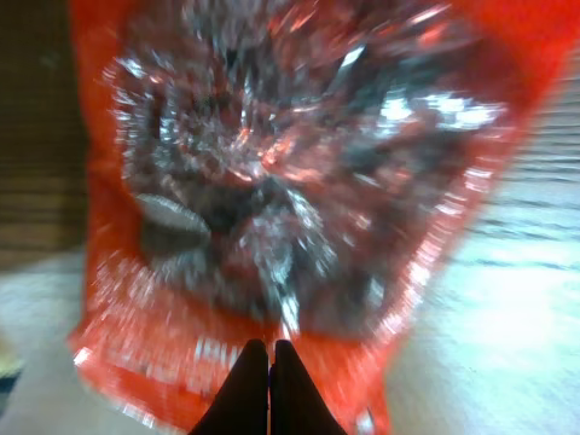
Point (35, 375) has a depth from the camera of 6.5 inches.
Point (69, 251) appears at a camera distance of 5.3 inches.
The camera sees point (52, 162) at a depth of 4.7 inches.
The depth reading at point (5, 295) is 5.8 inches.
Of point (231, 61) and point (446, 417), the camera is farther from point (446, 417).
